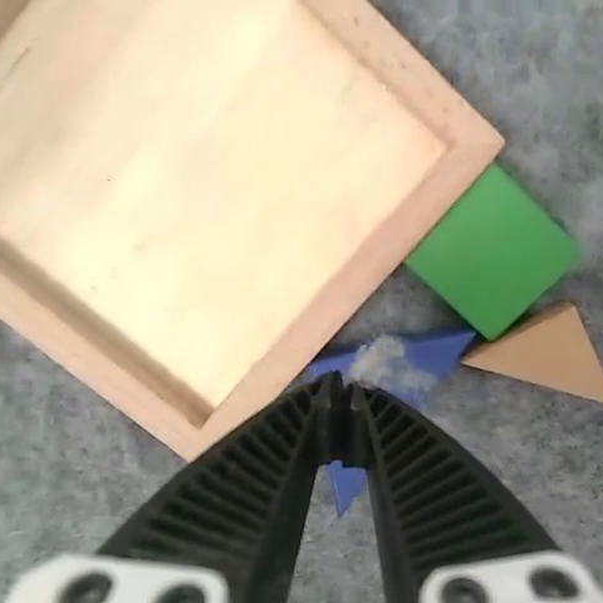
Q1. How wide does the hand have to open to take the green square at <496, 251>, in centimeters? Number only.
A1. 3.6

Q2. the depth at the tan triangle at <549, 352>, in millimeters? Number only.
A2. 163

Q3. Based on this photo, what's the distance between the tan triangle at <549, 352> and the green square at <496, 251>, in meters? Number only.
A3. 0.033

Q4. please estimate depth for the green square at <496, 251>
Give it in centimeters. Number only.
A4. 16.0

